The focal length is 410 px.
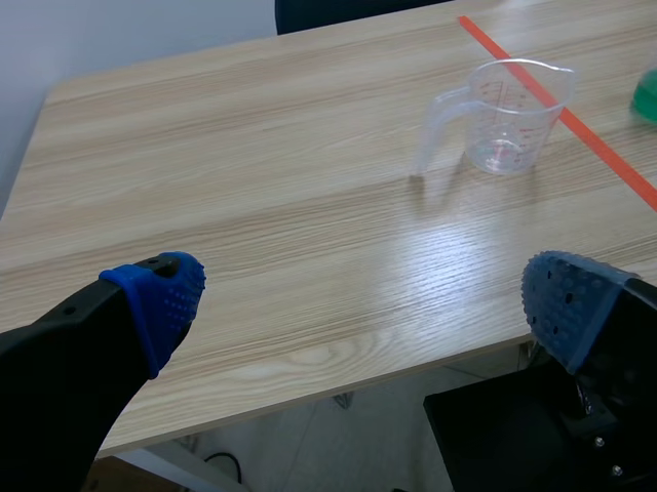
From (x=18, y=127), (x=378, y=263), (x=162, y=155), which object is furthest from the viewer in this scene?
(x=18, y=127)

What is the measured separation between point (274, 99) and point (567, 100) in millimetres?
352

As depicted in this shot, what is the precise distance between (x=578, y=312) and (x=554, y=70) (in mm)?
384

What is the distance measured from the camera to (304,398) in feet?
0.991

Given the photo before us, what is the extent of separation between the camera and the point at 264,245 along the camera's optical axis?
0.391 metres

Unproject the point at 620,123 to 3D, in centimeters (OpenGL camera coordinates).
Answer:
(33.1, 15.0, -45.7)

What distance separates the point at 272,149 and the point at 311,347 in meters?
0.260

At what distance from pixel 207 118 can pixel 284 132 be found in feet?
0.376

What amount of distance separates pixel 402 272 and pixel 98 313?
30.3 cm

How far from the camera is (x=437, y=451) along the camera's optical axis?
95.1cm

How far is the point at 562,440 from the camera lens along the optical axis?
0.471 m

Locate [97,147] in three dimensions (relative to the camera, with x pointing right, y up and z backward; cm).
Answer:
(-30.0, 13.7, -51.1)

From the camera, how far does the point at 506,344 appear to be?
1.048 ft

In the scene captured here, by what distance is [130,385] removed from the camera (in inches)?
3.45

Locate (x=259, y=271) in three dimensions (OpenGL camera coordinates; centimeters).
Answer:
(-6.7, -1.6, -37.3)

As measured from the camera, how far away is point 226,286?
36.6 cm

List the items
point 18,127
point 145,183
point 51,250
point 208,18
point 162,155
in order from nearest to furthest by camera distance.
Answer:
point 51,250
point 145,183
point 162,155
point 18,127
point 208,18

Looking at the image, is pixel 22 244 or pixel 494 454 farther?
pixel 494 454

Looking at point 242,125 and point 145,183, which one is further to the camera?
point 242,125

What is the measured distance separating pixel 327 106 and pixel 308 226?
20.8cm

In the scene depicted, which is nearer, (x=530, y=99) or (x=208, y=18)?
(x=530, y=99)

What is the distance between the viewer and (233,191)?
17.37 inches

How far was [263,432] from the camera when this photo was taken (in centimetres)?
101.2
